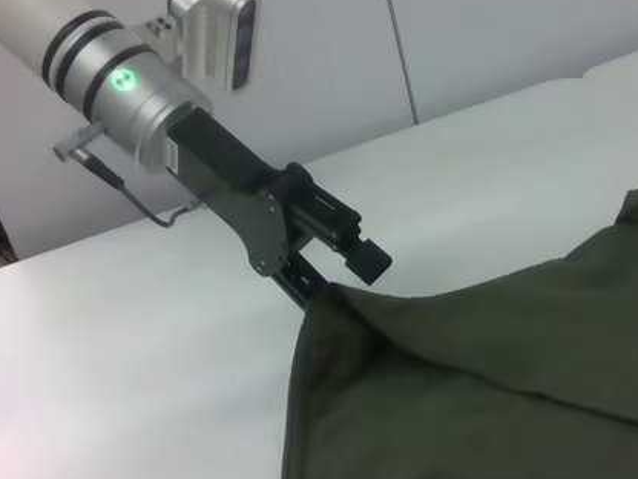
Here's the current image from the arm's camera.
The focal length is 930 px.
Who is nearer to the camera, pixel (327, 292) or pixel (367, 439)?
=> Pixel (367, 439).
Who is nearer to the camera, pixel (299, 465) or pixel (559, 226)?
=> Pixel (299, 465).
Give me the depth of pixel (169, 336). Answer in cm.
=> 64.8 centimetres.
